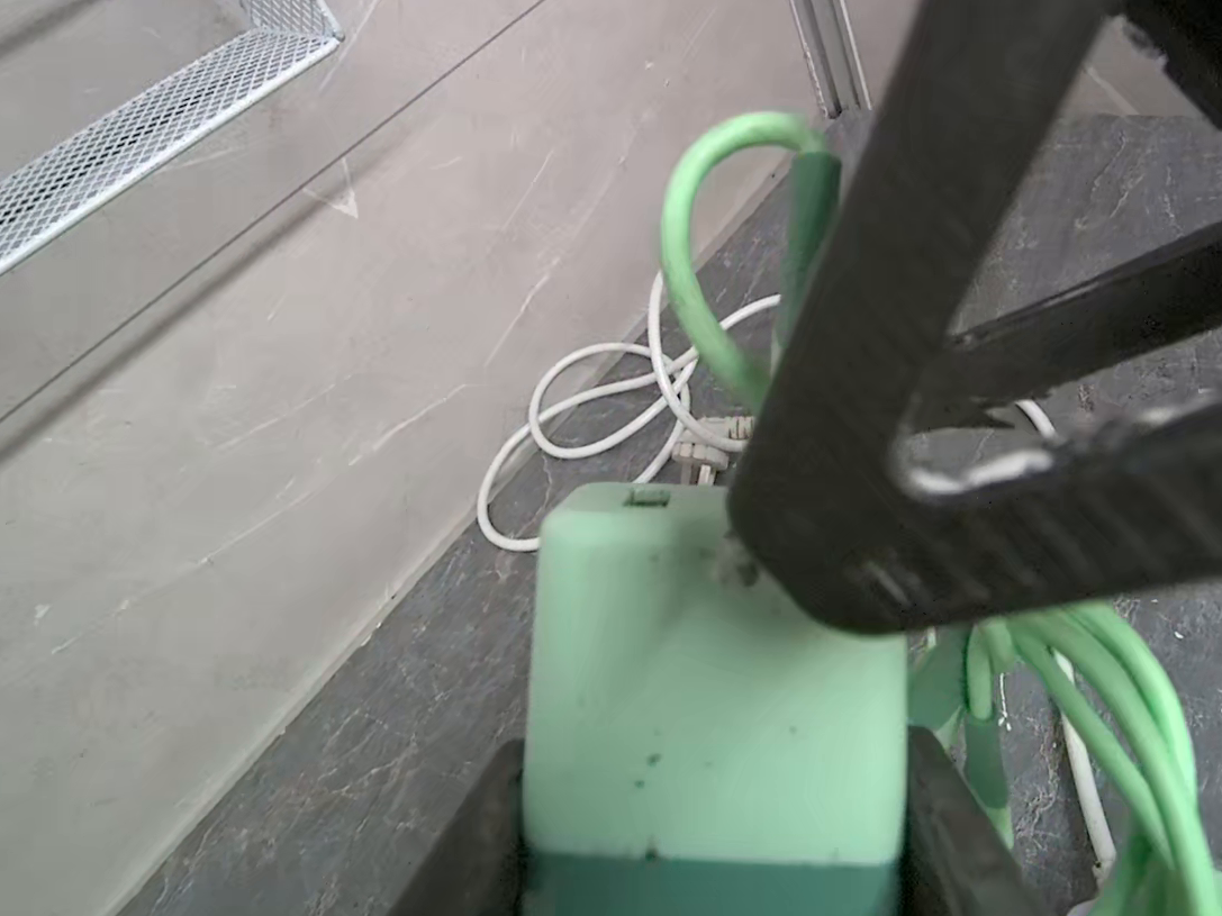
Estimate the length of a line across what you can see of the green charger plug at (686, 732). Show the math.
Physical span ≈ 4.0 cm
Edge pixels: (527, 727), (904, 740)
Span in the image = √((904 − 527)² + (740 − 727)²) = 377 px
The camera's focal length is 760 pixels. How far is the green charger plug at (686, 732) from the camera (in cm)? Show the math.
Distance from the camera = focal length × physical span ÷ span in the image = 760 × 4.0 ÷ 377 = 8.1 cm
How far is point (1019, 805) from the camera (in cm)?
29.5
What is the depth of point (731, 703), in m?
0.078
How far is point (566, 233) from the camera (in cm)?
58.4
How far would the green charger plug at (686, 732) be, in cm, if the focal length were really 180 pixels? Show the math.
Distance from the camera = focal length × physical span ÷ span in the image = 180 × 4.0 ÷ 377 = 1.9 cm
